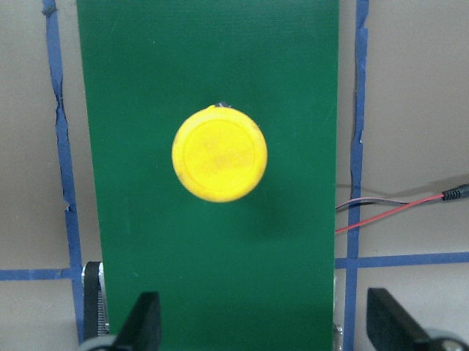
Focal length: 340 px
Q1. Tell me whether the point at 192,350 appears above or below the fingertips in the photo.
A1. below

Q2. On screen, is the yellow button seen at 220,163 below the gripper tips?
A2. no

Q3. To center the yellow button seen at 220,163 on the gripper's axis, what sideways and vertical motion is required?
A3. left by 1.9 cm, up by 6.5 cm

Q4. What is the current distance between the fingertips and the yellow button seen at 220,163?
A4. 6.8 cm

